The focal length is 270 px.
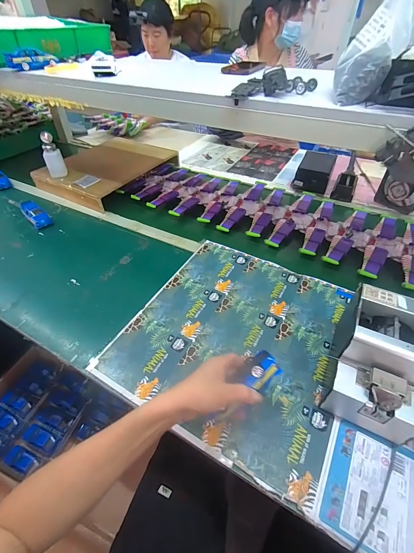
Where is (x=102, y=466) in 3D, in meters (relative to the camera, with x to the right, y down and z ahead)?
(-0.133, 0.241, 0.345)

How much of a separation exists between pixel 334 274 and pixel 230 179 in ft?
1.788

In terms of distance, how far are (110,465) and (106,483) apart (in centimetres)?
2.4

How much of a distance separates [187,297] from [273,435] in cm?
32.4

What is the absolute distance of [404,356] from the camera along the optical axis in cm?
38.1

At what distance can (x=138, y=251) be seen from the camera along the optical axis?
0.751 meters

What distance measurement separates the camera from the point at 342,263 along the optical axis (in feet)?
2.365

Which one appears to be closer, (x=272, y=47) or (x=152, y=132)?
(x=272, y=47)

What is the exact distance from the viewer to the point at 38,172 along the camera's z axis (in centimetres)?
98.1

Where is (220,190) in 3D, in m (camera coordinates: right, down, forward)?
(0.048, -0.306, 0.964)

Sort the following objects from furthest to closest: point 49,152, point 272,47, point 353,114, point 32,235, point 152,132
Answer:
point 152,132, point 272,47, point 49,152, point 32,235, point 353,114

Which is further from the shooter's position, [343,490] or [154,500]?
[154,500]

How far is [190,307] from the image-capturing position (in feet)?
2.020

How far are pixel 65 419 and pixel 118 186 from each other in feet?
2.487

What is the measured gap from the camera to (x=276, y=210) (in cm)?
85.0

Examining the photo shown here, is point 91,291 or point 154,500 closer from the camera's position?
point 154,500

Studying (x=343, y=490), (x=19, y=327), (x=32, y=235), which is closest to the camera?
(x=343, y=490)

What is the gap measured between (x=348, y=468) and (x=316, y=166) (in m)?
0.887

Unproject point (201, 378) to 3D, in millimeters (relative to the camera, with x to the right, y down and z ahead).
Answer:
(-7, 146, 391)

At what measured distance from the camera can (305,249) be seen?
28.75 inches

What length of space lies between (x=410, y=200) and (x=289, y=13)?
0.873 m

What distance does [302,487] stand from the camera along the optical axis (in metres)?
0.386

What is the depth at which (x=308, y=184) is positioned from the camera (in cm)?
96.9
